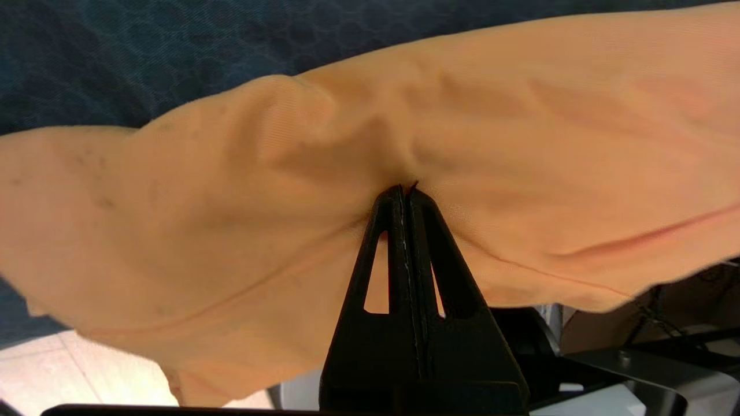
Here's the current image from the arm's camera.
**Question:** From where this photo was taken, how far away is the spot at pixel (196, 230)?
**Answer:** 0.124 metres

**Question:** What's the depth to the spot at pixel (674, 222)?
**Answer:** 0.157 metres

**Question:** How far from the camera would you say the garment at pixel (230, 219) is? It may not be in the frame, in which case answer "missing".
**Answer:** 0.125 metres

